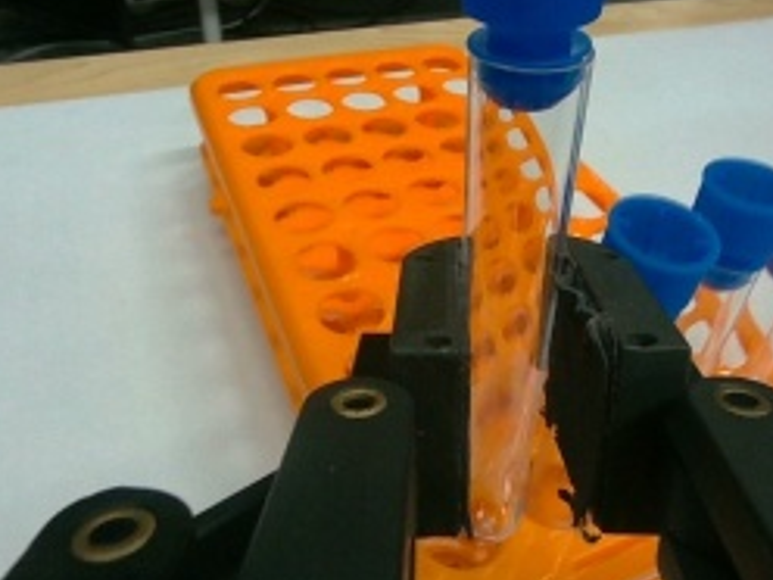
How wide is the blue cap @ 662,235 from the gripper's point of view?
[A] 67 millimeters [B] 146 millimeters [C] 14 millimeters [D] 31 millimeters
C
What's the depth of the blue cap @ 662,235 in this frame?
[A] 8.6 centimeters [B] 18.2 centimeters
A
